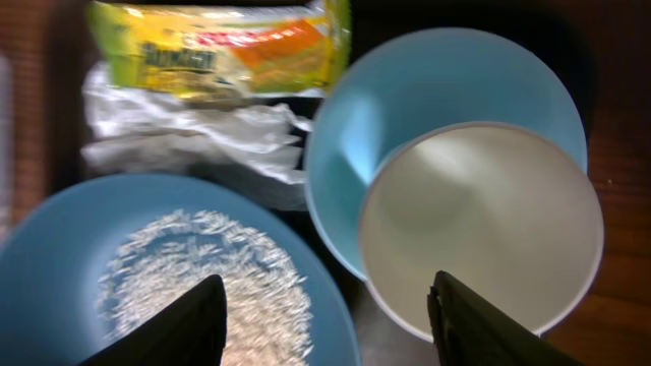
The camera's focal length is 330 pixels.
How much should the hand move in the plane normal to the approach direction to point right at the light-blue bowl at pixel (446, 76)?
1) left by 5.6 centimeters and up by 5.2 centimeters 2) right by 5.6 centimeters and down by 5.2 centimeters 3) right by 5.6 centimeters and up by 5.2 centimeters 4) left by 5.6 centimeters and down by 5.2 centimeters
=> 3) right by 5.6 centimeters and up by 5.2 centimeters
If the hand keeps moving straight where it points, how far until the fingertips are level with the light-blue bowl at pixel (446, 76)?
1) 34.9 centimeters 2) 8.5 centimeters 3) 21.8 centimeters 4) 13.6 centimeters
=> 2) 8.5 centimeters
